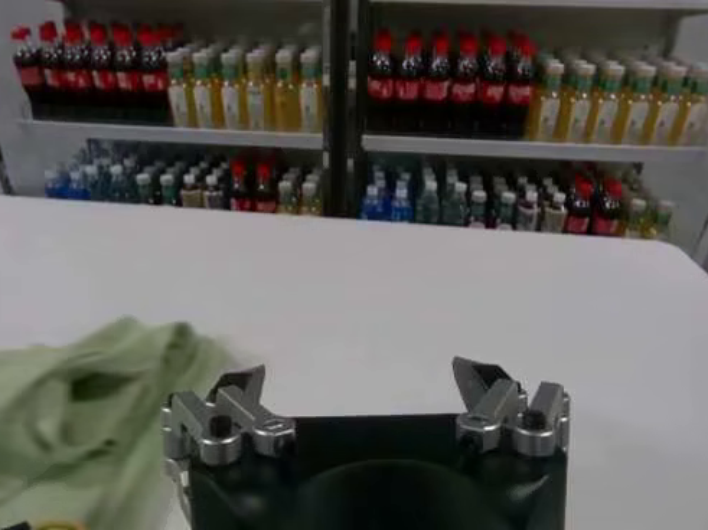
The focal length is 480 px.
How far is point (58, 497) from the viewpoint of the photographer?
0.910 feet

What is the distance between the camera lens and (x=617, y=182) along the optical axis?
1337 millimetres

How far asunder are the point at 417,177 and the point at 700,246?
751mm

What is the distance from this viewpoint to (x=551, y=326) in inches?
17.55

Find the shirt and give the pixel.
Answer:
[28, 411]

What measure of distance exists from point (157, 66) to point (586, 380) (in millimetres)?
1286

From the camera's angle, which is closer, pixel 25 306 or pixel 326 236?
pixel 25 306

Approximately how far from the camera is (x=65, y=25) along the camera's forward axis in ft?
4.40

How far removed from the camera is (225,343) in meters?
0.41

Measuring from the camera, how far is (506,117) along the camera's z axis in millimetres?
1253

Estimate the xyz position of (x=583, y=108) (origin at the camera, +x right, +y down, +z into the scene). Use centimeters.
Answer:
(57.8, -39.4, 120.9)

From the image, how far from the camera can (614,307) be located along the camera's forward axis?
1.557 feet

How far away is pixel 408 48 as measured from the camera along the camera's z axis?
121.0 centimetres

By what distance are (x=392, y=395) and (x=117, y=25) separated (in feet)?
4.76

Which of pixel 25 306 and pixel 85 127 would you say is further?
pixel 85 127

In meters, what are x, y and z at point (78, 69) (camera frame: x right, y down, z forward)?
(-0.741, -0.525, 1.270)

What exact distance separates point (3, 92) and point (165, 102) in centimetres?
70.3

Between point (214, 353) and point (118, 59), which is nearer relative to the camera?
point (214, 353)
